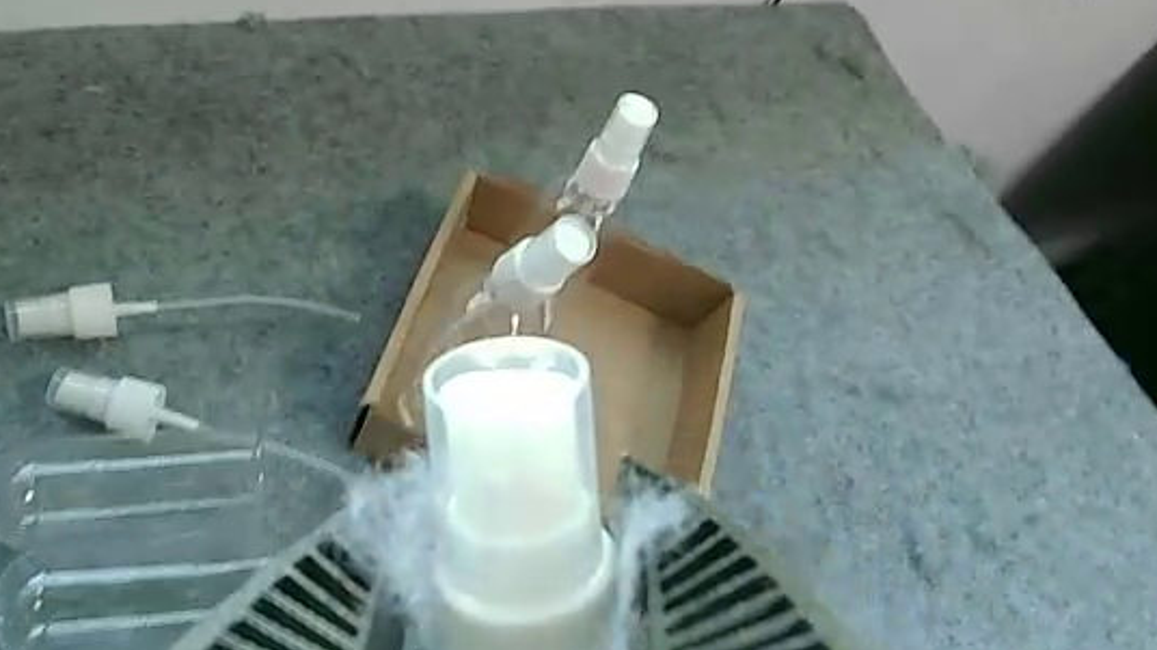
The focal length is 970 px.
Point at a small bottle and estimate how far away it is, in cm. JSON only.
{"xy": [61, 599], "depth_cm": 36.5}
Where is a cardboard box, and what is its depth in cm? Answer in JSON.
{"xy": [655, 320], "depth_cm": 52.2}
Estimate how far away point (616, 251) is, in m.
0.500
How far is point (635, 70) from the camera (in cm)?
62.7
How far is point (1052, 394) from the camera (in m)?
0.589
